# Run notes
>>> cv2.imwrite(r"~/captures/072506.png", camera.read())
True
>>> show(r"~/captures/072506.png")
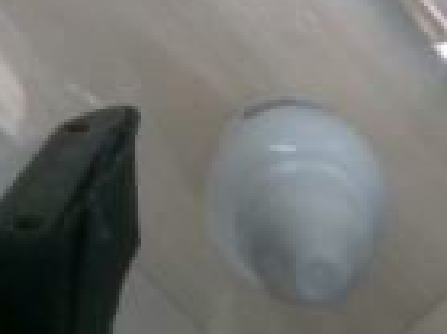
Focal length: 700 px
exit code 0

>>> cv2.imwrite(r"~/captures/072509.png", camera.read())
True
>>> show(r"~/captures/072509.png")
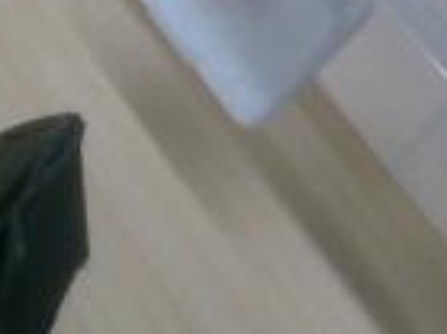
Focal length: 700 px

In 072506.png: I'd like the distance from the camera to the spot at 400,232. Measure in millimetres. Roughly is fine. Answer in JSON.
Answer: {"estimate_mm": 171}
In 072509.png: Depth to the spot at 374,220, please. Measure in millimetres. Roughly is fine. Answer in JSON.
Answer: {"estimate_mm": 227}
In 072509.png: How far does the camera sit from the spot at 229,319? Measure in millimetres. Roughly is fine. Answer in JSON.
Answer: {"estimate_mm": 220}
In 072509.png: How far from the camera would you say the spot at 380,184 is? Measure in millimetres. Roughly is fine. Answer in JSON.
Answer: {"estimate_mm": 229}
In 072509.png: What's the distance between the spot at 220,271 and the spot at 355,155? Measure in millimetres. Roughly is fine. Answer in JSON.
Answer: {"estimate_mm": 58}
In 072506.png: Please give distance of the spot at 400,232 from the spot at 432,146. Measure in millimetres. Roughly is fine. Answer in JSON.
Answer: {"estimate_mm": 23}
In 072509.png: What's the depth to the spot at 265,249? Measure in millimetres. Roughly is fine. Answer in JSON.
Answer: {"estimate_mm": 225}
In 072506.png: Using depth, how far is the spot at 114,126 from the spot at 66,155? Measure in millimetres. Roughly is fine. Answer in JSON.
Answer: {"estimate_mm": 11}
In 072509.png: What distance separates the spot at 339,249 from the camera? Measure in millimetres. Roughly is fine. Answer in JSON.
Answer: {"estimate_mm": 225}
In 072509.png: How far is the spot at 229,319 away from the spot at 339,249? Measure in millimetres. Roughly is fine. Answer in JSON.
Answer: {"estimate_mm": 41}
